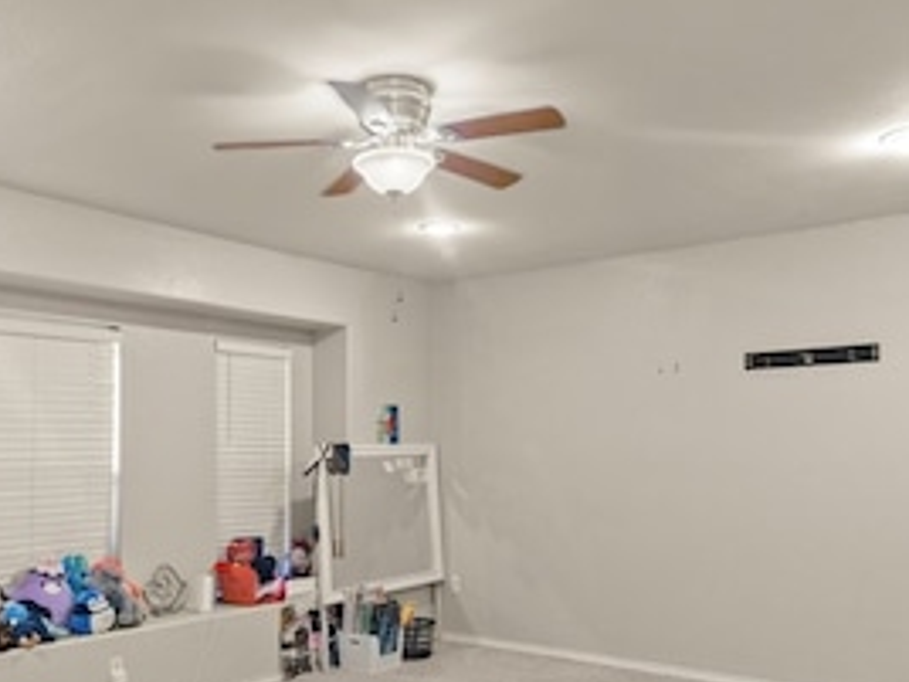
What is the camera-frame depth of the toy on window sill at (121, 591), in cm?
508.2
